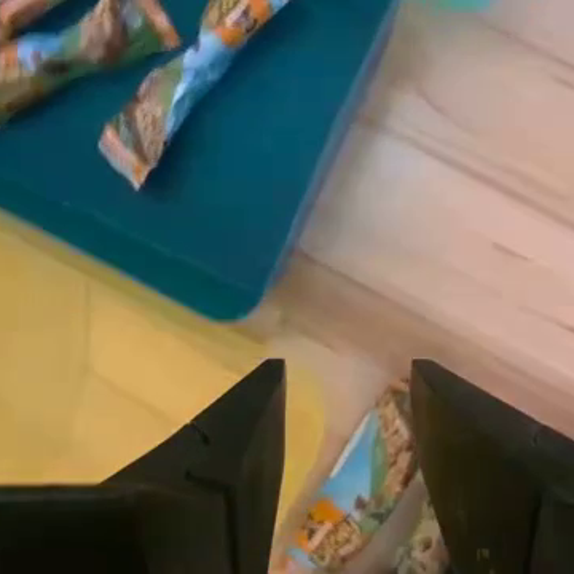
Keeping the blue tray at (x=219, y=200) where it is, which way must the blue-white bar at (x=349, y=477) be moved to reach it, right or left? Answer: Left
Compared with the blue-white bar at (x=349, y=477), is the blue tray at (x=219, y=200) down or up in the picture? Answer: Up
